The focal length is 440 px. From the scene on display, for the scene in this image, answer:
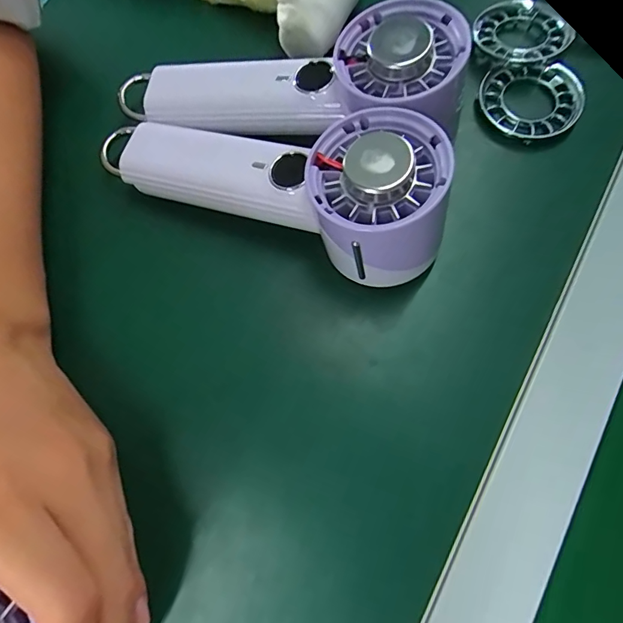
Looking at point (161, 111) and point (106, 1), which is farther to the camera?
point (106, 1)

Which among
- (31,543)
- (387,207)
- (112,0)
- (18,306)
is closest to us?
(31,543)

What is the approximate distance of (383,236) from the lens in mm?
182

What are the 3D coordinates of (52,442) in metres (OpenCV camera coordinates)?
(-0.099, 0.050, 0.168)

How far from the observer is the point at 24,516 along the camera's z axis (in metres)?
0.147

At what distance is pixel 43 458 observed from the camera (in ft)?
0.530

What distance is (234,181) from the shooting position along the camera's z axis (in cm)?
22.7

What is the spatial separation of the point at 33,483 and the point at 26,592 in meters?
0.033

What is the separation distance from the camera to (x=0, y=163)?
0.752 feet

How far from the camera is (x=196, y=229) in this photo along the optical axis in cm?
26.7

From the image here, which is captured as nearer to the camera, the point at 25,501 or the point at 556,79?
the point at 25,501

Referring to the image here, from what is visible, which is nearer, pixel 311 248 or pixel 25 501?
pixel 25 501

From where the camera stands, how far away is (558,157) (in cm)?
26.4

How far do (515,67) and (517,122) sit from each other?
3.6 cm

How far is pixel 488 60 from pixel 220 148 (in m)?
0.192

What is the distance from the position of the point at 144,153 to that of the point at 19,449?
0.164 metres

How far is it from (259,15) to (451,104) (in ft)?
0.447

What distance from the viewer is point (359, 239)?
0.615 feet

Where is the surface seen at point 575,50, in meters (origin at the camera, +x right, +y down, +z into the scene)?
(0.172, -0.170, 0.285)

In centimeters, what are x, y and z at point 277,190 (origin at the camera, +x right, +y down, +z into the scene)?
(-1.7, -5.9, 21.5)

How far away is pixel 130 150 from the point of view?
9.75 inches

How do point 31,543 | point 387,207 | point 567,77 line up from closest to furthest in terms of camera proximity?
point 31,543
point 387,207
point 567,77
